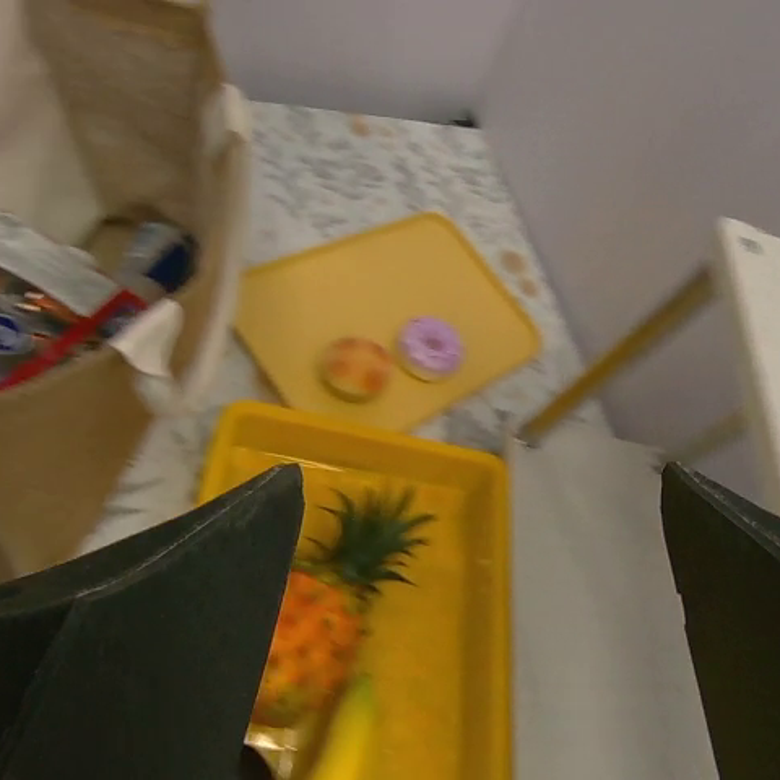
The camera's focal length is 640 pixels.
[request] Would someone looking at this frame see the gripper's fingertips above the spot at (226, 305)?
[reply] No.
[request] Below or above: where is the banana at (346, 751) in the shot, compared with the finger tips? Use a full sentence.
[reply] In the shot, the banana at (346, 751) is below the finger tips.
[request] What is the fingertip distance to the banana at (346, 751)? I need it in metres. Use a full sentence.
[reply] The separation between the fingertips and the banana at (346, 751) measures 0.354 m.
